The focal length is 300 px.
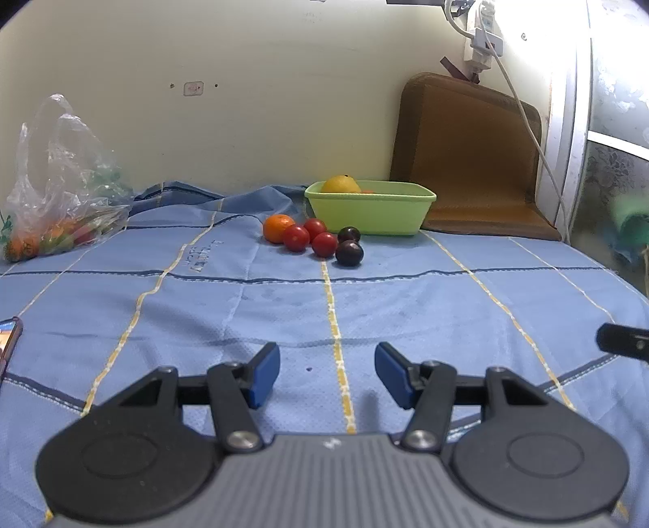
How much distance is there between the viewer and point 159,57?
333 mm

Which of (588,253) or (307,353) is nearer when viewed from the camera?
(307,353)

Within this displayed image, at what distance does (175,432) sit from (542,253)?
48.6 centimetres

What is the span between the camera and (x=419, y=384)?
3.84 inches

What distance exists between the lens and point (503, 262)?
1.101ft

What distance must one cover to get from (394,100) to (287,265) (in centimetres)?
36.9

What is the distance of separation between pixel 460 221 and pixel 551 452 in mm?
465

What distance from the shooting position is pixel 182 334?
18.9cm

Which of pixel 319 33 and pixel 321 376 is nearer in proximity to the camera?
pixel 321 376

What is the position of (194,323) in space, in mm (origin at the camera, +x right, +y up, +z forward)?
(-98, -32, 198)

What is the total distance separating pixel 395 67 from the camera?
0.420m

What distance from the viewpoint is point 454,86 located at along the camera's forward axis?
42.6 centimetres

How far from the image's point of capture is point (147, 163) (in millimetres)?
421

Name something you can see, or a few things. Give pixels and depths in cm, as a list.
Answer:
- yellow fruit (341, 184): 44.6 cm
- blue checked cloth (283, 317): 21.7 cm
- brown mat (470, 154): 49.6 cm
- green tub (373, 215): 36.6 cm

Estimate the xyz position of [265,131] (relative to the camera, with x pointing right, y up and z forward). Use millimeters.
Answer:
(-109, 242, 445)

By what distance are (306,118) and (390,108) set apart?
14.6cm

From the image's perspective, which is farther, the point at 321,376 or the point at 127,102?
the point at 127,102

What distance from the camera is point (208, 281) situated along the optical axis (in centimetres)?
25.7
